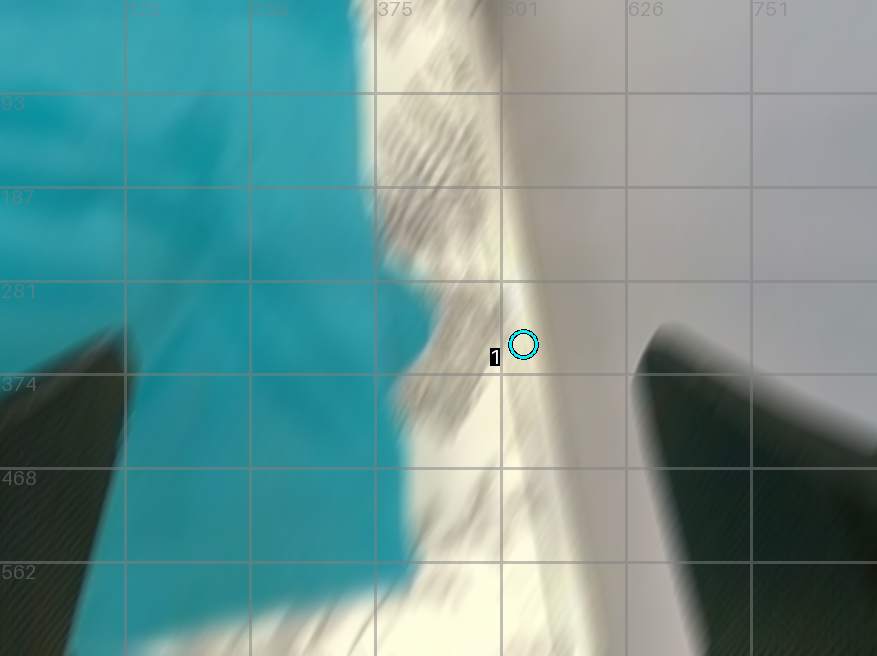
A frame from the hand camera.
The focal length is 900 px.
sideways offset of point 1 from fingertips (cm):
right 5.3
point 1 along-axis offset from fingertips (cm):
11.5
